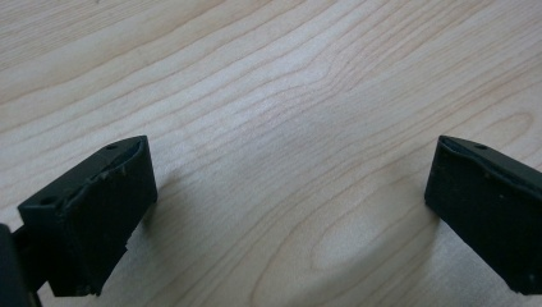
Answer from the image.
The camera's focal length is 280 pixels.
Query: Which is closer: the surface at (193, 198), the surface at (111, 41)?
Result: The surface at (193, 198) is closest.
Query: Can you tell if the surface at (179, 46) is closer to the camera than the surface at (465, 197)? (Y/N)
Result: N.
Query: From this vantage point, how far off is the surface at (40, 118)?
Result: About 0.105 m from the camera.
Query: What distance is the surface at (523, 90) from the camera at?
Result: Roughly 0.113 m.
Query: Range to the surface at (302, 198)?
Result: Looks like 0.095 m.
